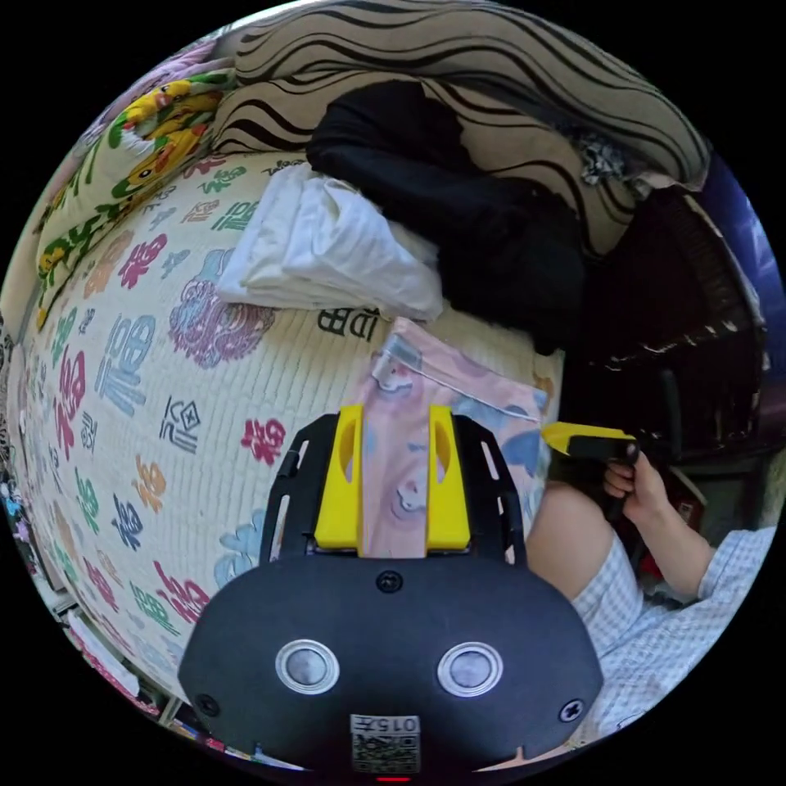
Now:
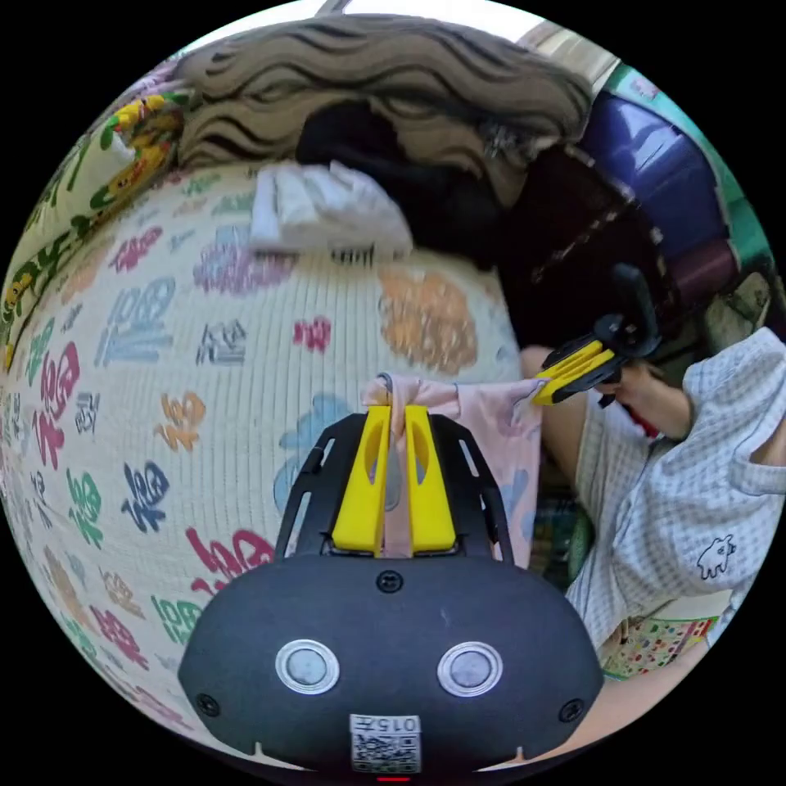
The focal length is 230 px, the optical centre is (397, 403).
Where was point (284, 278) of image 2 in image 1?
[249, 349]
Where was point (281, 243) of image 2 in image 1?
[249, 299]
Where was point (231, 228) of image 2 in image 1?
[220, 256]
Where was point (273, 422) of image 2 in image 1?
[216, 520]
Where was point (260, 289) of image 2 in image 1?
[222, 362]
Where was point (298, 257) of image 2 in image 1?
[275, 316]
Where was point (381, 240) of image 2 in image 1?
[390, 301]
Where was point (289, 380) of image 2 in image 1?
[233, 486]
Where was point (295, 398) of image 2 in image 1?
[237, 506]
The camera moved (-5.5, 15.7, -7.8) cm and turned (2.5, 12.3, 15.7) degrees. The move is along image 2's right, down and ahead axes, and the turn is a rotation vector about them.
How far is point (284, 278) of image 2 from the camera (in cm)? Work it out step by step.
Same point in image 1: (249, 349)
Lens distortion: too large to triangulate
Estimated depth ≈ 24.3 cm
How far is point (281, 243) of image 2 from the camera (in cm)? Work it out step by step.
Same point in image 1: (249, 299)
Lens distortion: too large to triangulate
Estimated depth ≈ 23.3 cm
